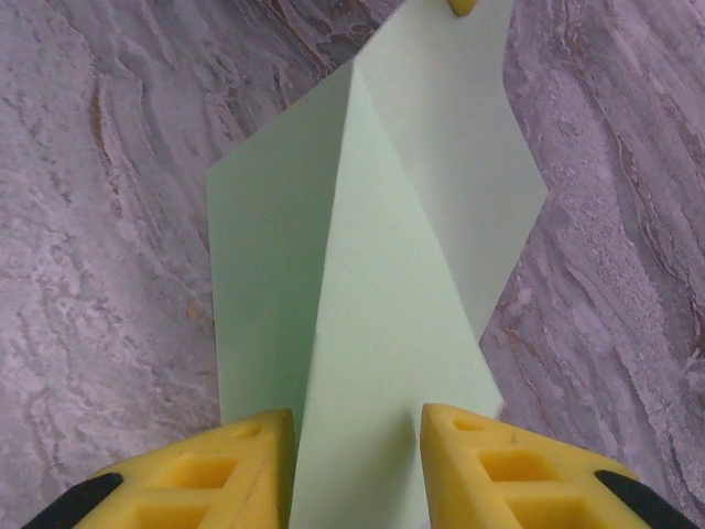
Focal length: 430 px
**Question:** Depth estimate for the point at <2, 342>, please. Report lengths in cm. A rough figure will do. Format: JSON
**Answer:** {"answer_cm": 9}

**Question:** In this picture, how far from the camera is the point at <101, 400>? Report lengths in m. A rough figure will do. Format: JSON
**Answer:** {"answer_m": 0.09}

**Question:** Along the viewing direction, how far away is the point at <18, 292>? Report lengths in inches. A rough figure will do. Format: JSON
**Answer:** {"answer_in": 4}

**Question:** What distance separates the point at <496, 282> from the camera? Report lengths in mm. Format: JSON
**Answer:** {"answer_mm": 157}

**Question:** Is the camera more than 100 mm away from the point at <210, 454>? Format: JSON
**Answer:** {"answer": false}

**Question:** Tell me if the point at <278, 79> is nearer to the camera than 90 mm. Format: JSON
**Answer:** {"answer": false}

